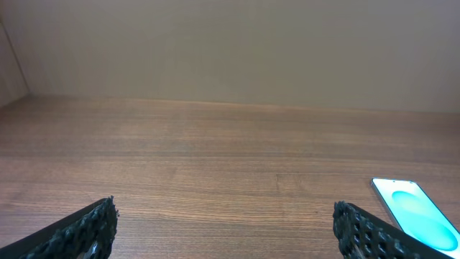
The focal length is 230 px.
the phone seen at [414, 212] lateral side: right
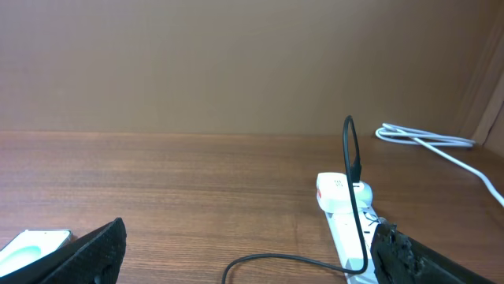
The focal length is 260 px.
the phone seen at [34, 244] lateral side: left
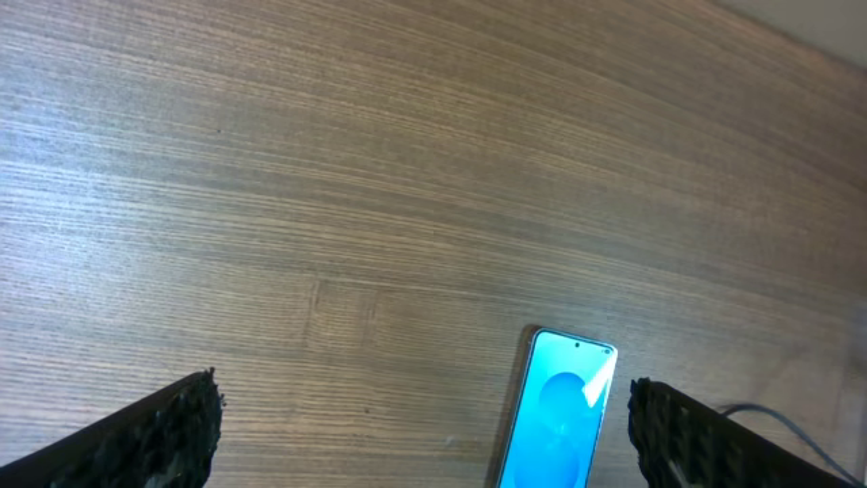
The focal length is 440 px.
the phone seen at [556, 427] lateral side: right
